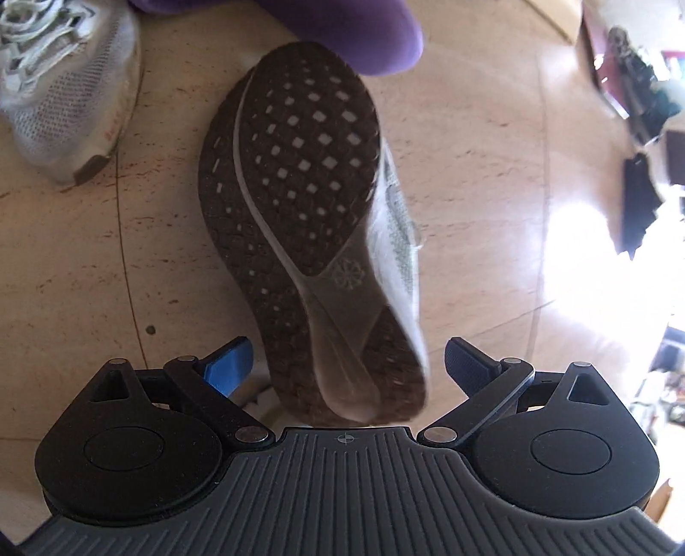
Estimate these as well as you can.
Say which is nearer to the lens: the point @ [351, 30] or the surface at [504, 214]. Answer in a sentence. Answer: I'd say the point @ [351, 30].
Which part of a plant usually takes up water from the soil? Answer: The roots
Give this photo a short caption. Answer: Upturned shoe in front of a gripper
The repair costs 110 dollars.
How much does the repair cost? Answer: The repair costs 110 dollars.
Looking at this photo, what's the depth of the surface at [377, 509], in inches? Answer in a sentence. Answer: It's 1.7 in away.
need distance the point @ [351, 30] to the surface at [377, 509]
Report lengths in inches. Tell me briefly. Answer: ~6.9 in
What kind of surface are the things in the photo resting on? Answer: They are on a shiny, light tan floor with thin dark seams.
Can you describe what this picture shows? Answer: A black gripper is in front of a shoe lying with its brown sole facing the camera, with part of another pale shoe and a purple object nearby on the floor.
